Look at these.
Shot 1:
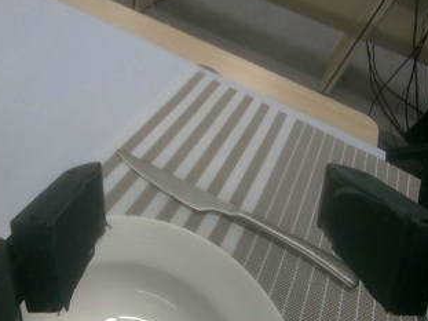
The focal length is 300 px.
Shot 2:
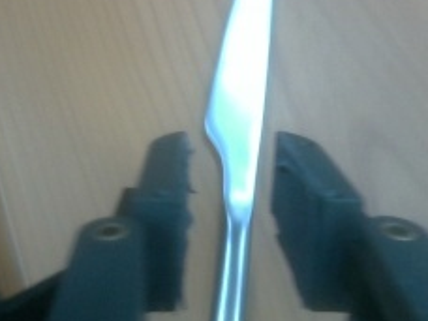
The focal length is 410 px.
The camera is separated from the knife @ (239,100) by 158 millimetres.
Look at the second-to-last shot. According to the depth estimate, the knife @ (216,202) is 270 millimetres from the camera.
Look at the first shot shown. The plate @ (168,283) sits 195 millimetres from the camera.
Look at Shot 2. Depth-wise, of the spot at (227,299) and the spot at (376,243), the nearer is the spot at (376,243).
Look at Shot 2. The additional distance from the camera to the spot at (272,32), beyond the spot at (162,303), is 87 millimetres.
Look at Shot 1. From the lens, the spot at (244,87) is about 392 millimetres away.
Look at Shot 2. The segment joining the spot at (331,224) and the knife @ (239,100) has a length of 90 millimetres.
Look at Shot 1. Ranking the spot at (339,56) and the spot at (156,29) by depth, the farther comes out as the spot at (339,56).
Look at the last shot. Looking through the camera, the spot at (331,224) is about 76 millimetres away.
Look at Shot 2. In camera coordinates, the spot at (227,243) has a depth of 149 millimetres.
